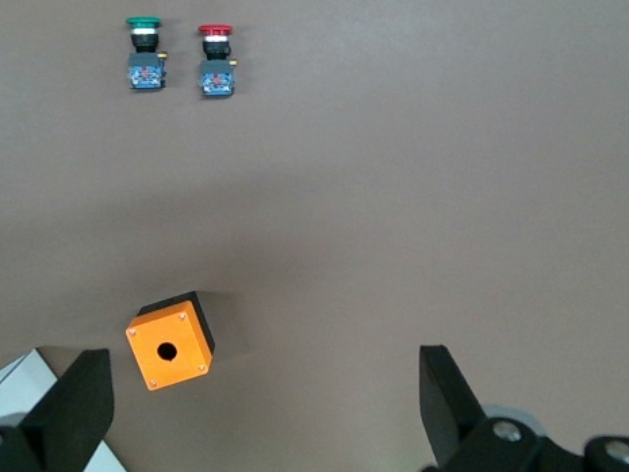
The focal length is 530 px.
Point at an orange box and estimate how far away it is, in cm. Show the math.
Position in the image: (169, 336)
Opposite edges: (158, 303), (184, 380)
Apparent span = sqrt((184 - 158)^2 + (380 - 303)^2) = 81 px
Real span: about 9.3 cm
Distance from the camera = focal length * real span / apparent span = 530 * 9.3 / 81 = 60.9 cm
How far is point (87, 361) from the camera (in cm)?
14.0
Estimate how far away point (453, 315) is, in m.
0.654
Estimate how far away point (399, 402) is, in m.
0.669
